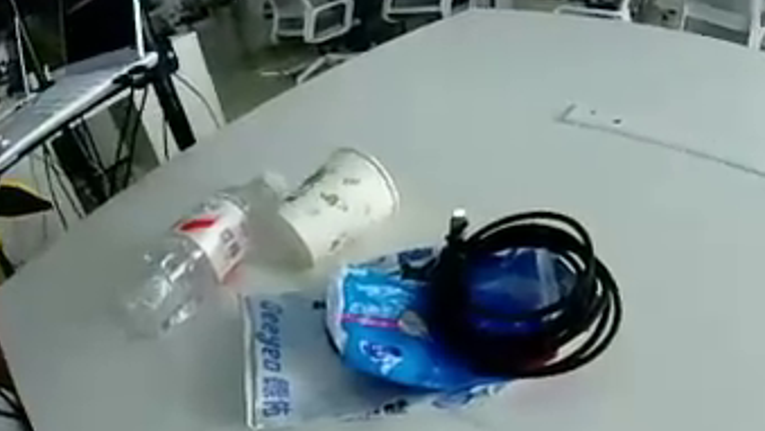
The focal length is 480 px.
Q1. Quick one: the white paper cup narrower than 3 centimeters?
A1. no

Q2. Assuming the camera doesn't move, which way should the bottle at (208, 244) be pushed sideways so it sits in the horizontal centre of the image?
A2. right

Q3. hey, in this photo is the bottle on the left or right side of the white paper cup?
A3. left

